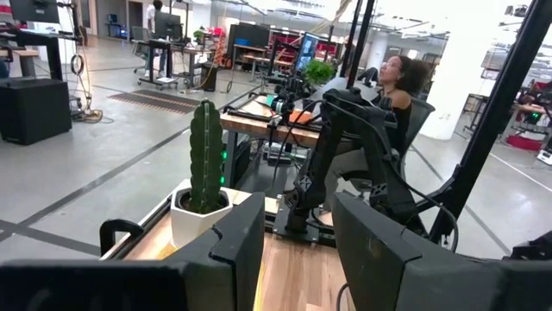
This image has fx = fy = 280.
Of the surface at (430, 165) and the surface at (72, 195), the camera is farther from the surface at (430, 165).
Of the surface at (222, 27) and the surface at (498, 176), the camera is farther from the surface at (222, 27).
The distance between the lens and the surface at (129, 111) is 4.25 metres.
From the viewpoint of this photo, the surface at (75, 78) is 3.87 metres away.
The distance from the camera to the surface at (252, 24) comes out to 5.21 metres.
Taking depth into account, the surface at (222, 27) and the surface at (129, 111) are 2.36 metres apart.
